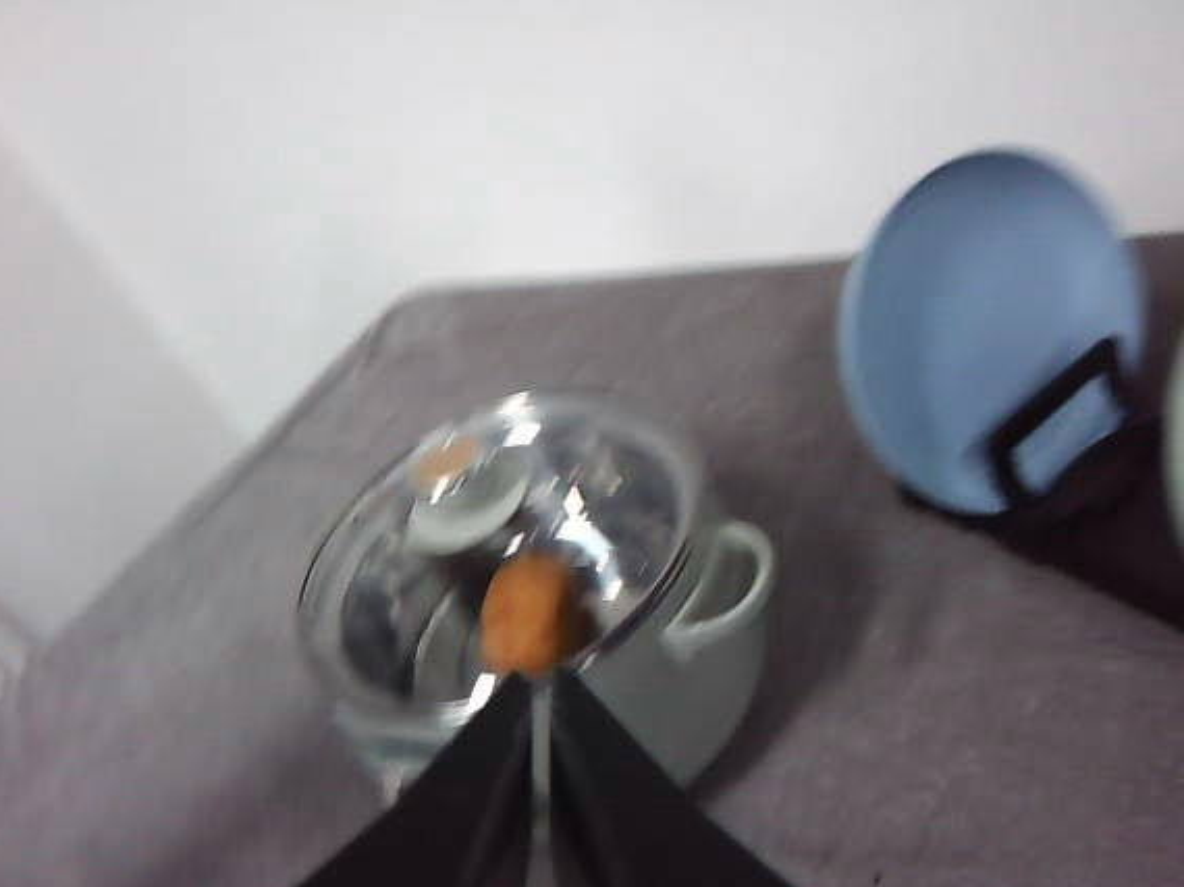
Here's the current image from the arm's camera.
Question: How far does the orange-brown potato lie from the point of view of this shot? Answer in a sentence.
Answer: I'd estimate 50.6 centimetres.

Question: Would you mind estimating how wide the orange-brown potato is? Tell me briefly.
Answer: roughly 5.5 centimetres

